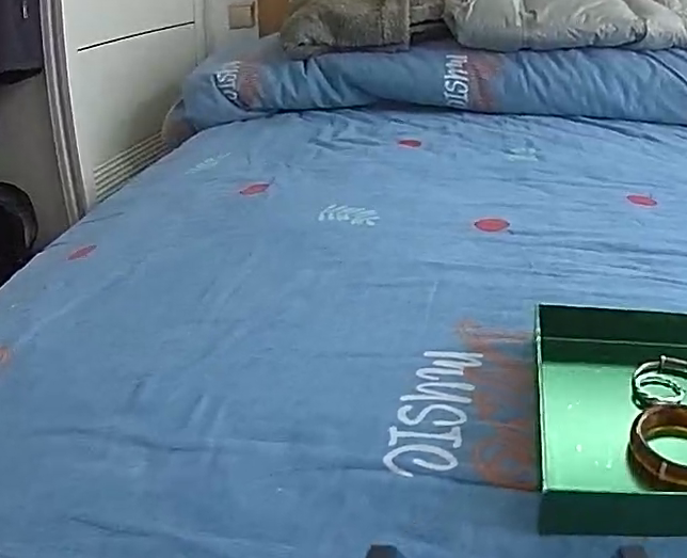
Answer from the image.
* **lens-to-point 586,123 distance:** 1.3 meters
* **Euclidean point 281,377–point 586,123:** 1.0 meters
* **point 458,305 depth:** 0.6 meters
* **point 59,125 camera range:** 1.5 meters
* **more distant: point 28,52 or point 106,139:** point 106,139
